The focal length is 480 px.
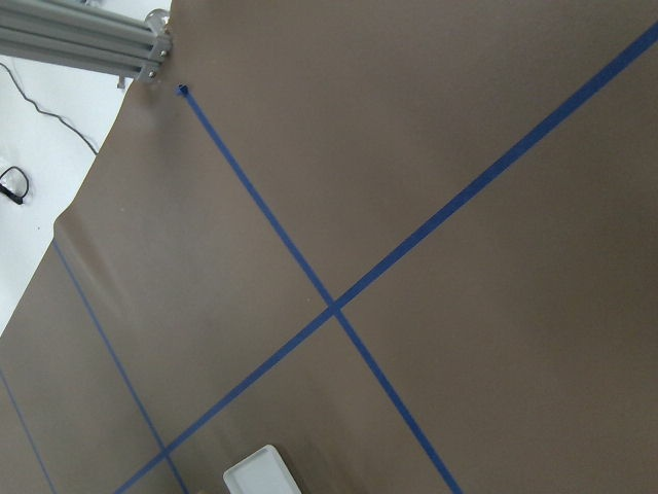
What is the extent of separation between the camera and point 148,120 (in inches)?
24.56

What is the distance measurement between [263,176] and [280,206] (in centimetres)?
4.0

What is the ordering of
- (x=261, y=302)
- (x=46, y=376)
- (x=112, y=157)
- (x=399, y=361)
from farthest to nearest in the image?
(x=46, y=376)
(x=112, y=157)
(x=261, y=302)
(x=399, y=361)

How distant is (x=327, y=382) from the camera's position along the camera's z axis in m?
0.519

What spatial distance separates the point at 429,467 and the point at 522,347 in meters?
0.160

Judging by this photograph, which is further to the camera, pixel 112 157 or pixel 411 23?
pixel 112 157

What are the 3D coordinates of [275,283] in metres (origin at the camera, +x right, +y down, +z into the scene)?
(-0.063, 0.043, 0.542)

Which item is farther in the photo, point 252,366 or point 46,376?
point 46,376

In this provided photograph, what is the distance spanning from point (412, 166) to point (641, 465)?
0.299 metres

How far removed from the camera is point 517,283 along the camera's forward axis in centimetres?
39.5

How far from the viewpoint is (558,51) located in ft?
1.168

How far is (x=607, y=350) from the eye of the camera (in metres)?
0.365

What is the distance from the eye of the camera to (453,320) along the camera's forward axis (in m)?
0.430

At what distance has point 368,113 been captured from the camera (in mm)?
449

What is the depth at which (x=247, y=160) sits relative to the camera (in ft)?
1.771

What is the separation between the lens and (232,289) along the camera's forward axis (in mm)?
581

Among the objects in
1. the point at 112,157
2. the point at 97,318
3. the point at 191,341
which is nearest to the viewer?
the point at 191,341

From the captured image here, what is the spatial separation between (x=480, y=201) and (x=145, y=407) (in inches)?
23.08

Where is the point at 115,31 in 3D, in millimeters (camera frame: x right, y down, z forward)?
(-233, -232, 515)

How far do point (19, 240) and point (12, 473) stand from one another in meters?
0.516

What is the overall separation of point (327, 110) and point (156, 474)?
1.990 ft

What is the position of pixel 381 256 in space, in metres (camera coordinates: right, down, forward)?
(0.050, 0.011, 0.462)

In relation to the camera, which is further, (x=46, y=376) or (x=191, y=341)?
(x=46, y=376)
